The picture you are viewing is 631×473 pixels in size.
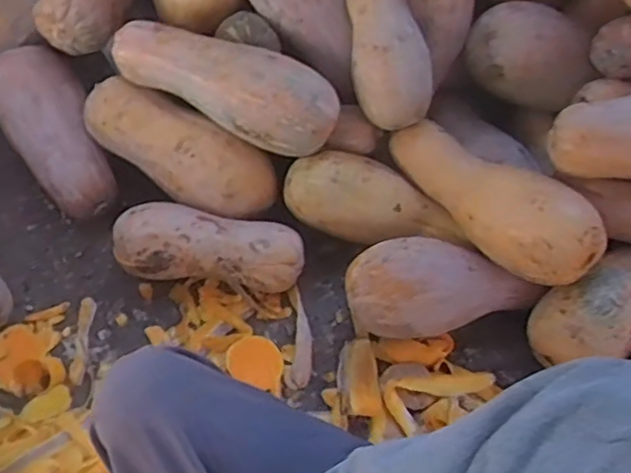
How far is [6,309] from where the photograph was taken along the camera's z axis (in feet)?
3.25

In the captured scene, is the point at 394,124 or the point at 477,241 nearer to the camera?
the point at 477,241

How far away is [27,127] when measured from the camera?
1.10m

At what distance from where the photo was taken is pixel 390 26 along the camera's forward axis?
1058 mm

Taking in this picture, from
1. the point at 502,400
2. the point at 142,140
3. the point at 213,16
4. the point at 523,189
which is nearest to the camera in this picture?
the point at 502,400

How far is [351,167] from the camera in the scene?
106.4 centimetres

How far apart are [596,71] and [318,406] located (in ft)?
2.38

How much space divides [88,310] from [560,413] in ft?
2.95

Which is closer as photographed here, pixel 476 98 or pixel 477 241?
pixel 477 241

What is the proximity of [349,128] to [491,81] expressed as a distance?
0.903 ft

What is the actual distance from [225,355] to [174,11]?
2.155 feet

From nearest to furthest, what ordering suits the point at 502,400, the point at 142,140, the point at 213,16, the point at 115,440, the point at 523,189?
the point at 502,400 → the point at 115,440 → the point at 523,189 → the point at 142,140 → the point at 213,16

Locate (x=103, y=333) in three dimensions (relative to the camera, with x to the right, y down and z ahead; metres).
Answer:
(-0.337, 0.155, 1.029)

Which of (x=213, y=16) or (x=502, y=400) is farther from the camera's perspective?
(x=213, y=16)

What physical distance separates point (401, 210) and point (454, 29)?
1.094ft

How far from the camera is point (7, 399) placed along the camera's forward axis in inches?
36.52

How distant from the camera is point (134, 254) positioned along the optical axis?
101.9cm

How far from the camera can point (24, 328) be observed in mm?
1027

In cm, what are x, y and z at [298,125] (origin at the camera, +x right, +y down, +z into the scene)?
(-2.6, -17.2, 101.2)

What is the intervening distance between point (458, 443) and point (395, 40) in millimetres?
836

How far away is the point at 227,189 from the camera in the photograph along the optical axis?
107.1 centimetres

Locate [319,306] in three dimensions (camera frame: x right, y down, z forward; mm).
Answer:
(6, 115, 1081)

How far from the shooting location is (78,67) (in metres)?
1.25
